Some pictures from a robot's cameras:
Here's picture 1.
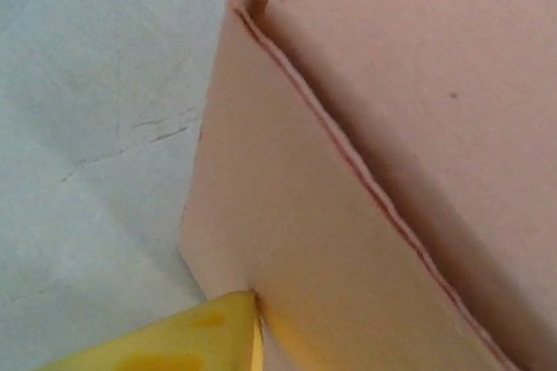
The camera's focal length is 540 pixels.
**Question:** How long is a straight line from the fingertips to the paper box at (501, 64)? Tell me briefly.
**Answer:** Approximately 2.3 inches.

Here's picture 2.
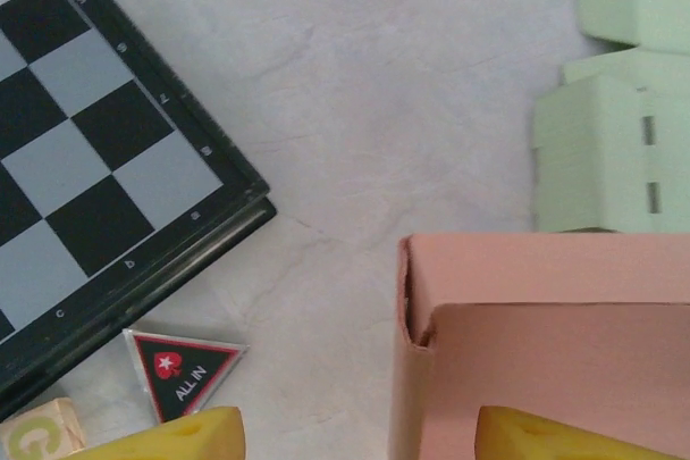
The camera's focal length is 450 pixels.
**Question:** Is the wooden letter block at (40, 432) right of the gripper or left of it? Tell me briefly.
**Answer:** I'd say left.

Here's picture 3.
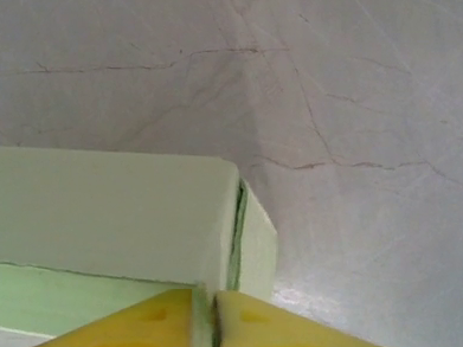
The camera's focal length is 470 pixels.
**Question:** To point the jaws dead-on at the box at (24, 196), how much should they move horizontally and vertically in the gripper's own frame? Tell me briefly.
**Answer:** You'd go 1.7 inches to the left and 0.3 inches up.

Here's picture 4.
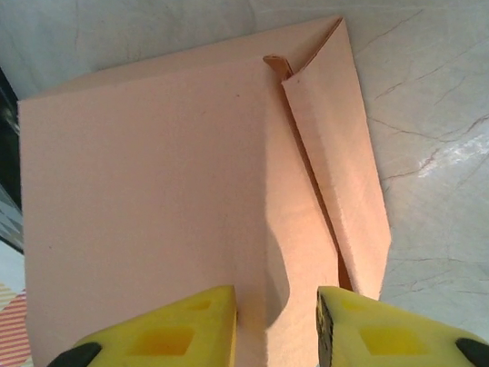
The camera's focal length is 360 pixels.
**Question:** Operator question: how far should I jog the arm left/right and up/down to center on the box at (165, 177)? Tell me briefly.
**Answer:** Go 1.3 inches to the left and 0.9 inches up.

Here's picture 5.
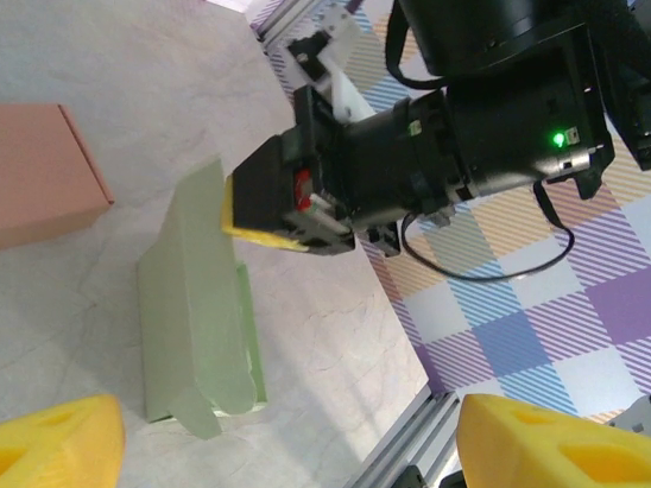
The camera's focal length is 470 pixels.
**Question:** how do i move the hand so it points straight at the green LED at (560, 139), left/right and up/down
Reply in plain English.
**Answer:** 4.3 inches to the right and 1.1 inches up in the gripper's frame.

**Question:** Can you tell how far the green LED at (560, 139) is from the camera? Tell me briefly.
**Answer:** Around 7.4 inches.

